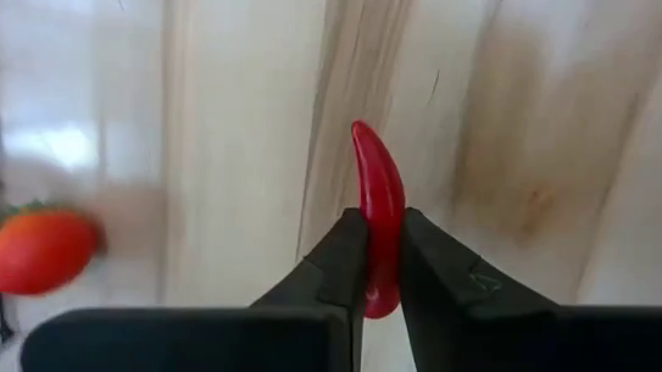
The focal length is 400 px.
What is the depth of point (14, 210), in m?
0.169
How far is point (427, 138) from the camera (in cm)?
11.6
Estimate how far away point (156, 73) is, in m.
0.136
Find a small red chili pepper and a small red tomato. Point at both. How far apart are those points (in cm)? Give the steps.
Small red chili pepper: at (377, 194), depth ≈ 10.2 cm
Small red tomato: at (32, 251), depth ≈ 13.9 cm
Gap across the image ≈ 12.2 cm
Depth gap = 13.9 - 10.2 = 3.7 cm
Total distance = √(gap across the image² + depth gap²) = √(12.2² + 3.7²) = 12.7 cm
